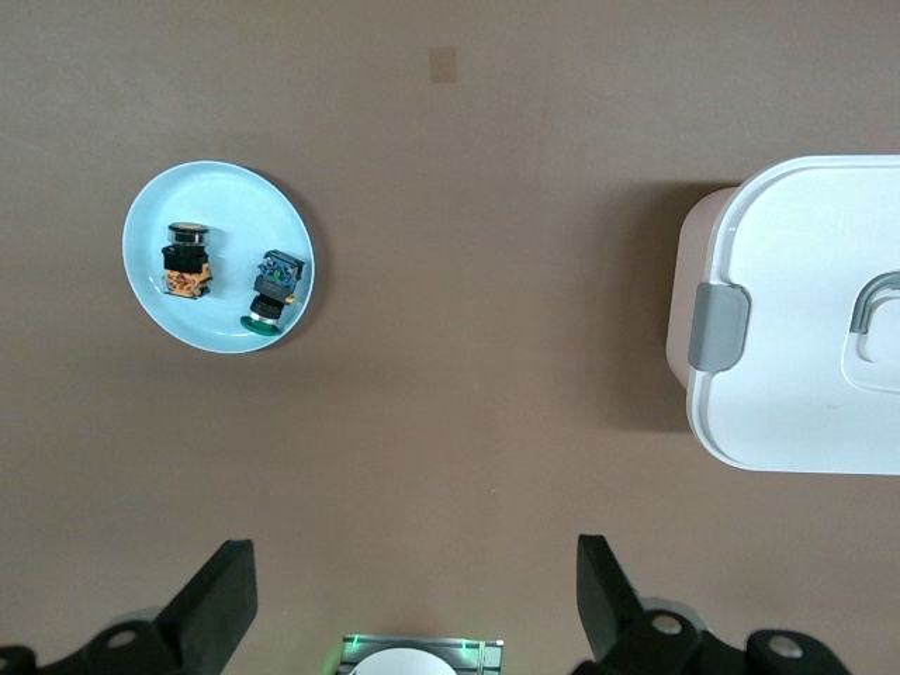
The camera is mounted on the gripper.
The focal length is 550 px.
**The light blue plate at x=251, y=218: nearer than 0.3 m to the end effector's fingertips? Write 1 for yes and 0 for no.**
0

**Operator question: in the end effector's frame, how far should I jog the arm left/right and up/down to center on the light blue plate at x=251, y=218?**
0.187 m to the left / 0.150 m up

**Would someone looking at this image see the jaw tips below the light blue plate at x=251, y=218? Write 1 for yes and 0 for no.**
1

